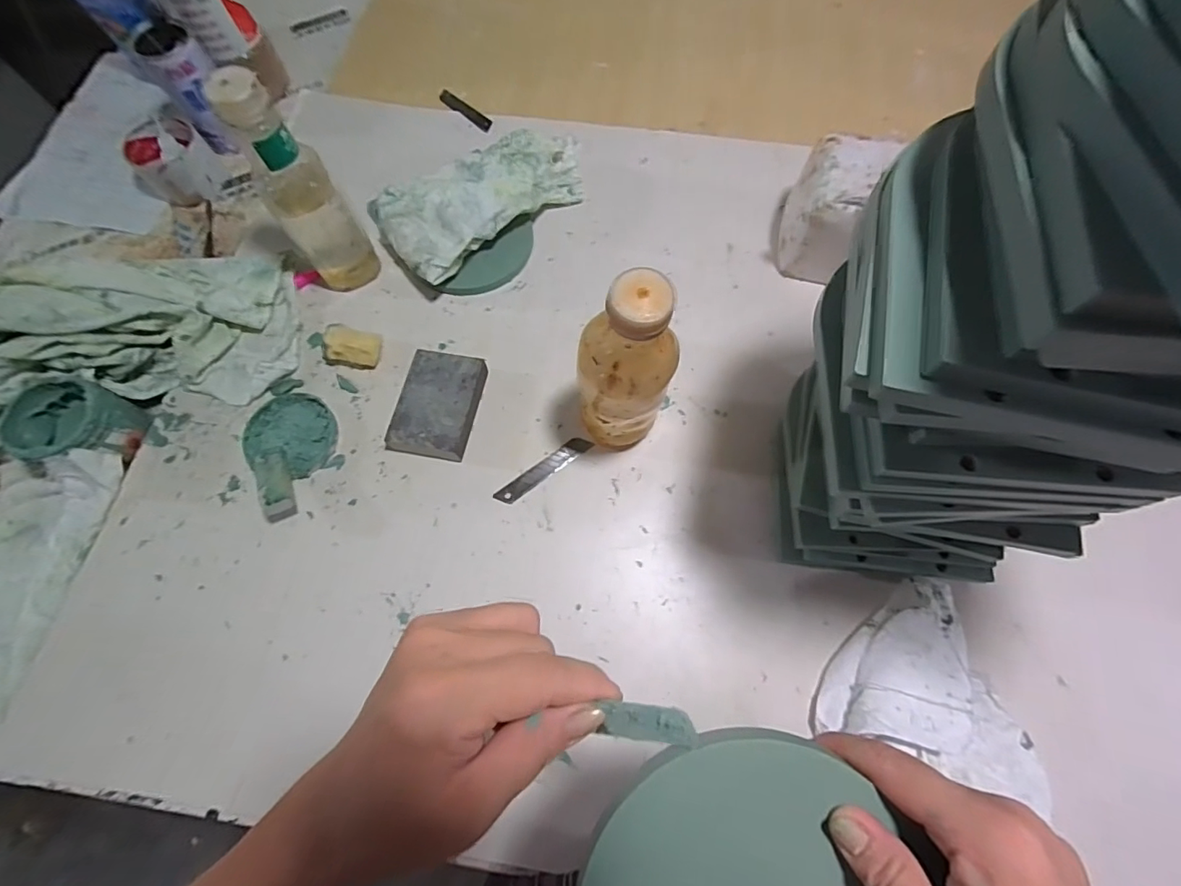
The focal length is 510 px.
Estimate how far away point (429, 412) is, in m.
0.47
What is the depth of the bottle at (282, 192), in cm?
45.4
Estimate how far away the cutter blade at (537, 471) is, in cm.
47.5
